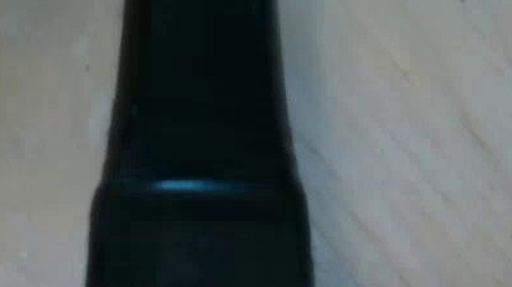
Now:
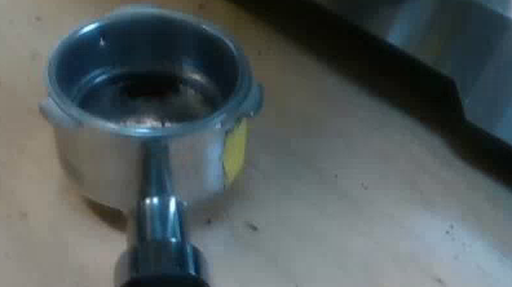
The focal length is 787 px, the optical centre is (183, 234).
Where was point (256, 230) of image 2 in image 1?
out of view
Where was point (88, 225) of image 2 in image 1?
out of view
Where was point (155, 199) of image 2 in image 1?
out of view
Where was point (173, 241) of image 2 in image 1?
out of view
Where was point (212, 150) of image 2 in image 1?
out of view
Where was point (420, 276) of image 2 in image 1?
out of view
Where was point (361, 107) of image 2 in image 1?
out of view
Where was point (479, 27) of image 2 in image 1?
out of view
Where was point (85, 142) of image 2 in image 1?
out of view
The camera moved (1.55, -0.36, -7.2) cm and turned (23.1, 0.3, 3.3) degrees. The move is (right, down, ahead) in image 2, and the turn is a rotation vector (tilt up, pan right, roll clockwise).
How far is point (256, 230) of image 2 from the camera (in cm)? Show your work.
In image 1: out of view, so can't triangulate
Depth ~ 24.3 cm
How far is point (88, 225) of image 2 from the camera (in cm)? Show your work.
In image 1: out of view, so can't triangulate
Depth ~ 24.1 cm
